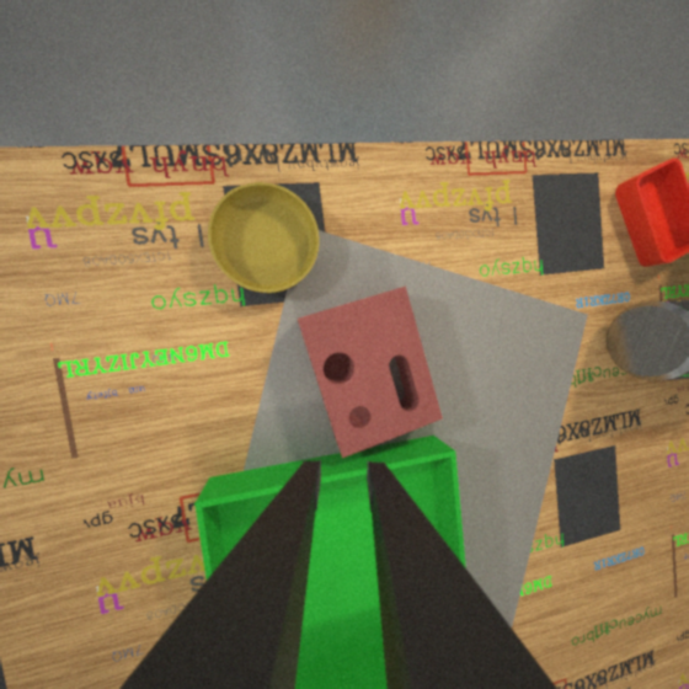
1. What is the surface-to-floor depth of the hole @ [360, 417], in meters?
0.006
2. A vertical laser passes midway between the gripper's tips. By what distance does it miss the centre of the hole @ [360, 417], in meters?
0.029
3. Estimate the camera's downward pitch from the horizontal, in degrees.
79
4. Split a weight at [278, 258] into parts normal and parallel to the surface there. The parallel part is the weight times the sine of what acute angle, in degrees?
0
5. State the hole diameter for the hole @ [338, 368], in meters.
0.022
